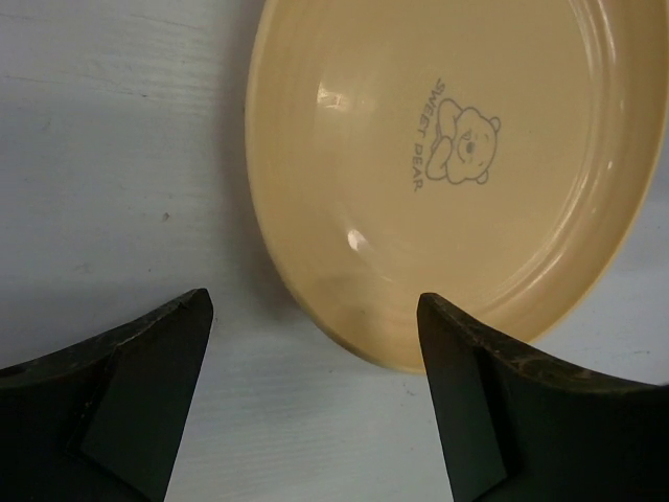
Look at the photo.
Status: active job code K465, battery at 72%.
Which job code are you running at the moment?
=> I'm running job code K465.
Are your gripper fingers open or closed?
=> Open
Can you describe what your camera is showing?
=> A yellowish plate with a small bear drawing on it lies on a pale surface, with two dark gripper fingers in the foreground.
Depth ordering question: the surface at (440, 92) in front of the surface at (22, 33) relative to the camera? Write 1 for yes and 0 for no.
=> 0
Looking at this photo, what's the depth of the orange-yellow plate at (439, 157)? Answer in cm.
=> 17.4 centimeters
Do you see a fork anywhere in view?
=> No, there is no fork in view.
